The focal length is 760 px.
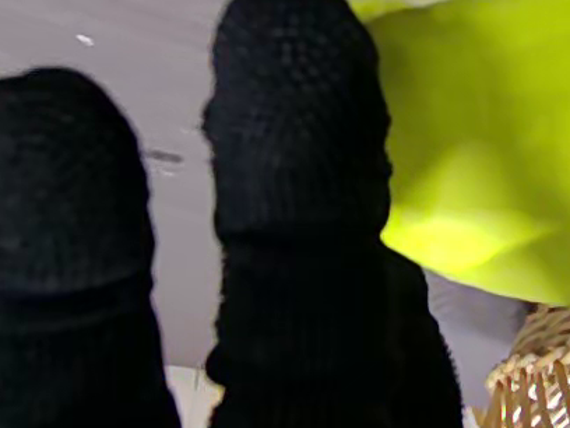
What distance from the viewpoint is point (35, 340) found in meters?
0.089

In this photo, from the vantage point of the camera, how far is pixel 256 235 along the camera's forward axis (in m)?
0.086

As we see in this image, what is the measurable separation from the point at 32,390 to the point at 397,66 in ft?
0.187

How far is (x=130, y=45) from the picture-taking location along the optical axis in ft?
0.656

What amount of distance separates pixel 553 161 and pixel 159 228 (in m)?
0.235

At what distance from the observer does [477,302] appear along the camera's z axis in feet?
1.283

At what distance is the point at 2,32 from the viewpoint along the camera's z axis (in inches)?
7.96

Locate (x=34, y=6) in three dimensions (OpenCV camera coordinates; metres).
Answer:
(-0.059, -0.050, 0.190)

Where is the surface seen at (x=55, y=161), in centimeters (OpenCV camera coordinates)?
(-2.3, -0.6, 8.1)

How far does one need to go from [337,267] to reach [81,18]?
131 mm

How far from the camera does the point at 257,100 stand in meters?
0.080

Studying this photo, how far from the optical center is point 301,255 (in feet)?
0.280

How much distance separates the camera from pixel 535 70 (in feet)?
0.296

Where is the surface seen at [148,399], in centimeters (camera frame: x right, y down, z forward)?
(-1.5, 2.1, 9.4)

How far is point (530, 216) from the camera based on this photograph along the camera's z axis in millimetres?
113

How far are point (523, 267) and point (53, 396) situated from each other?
75mm

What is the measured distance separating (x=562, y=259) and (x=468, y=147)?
3.0 cm

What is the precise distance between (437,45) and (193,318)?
372mm
